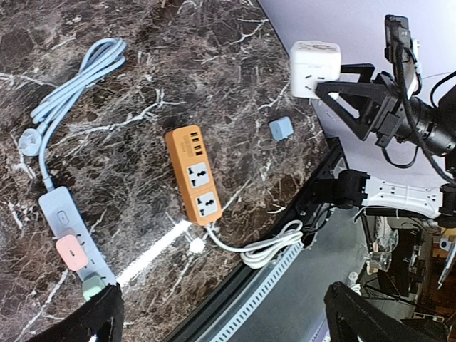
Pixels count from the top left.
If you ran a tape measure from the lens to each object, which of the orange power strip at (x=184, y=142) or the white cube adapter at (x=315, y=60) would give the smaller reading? the white cube adapter
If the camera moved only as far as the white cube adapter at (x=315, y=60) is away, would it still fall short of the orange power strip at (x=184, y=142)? yes
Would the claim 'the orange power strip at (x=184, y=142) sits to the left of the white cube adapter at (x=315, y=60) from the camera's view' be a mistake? no
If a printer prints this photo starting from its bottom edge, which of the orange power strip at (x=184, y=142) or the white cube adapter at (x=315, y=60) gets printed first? the orange power strip
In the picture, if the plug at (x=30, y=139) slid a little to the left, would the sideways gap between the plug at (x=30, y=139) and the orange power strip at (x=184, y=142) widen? yes
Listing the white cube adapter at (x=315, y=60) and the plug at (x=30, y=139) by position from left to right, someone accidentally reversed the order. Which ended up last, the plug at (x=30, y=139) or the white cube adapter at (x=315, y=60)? the plug
